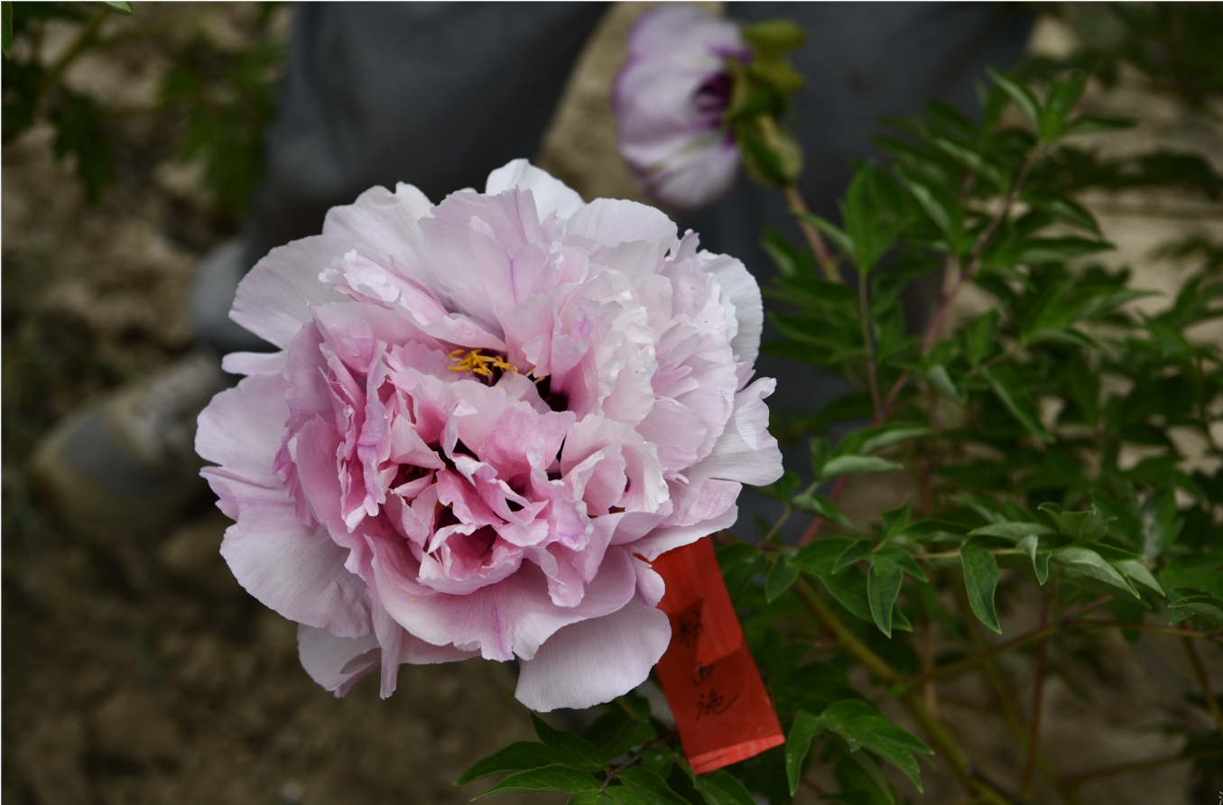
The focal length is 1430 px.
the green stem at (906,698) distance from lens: 50.9 cm
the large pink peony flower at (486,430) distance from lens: 39.2 cm
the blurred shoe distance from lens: 98.1 cm
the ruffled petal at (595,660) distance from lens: 39.7 cm
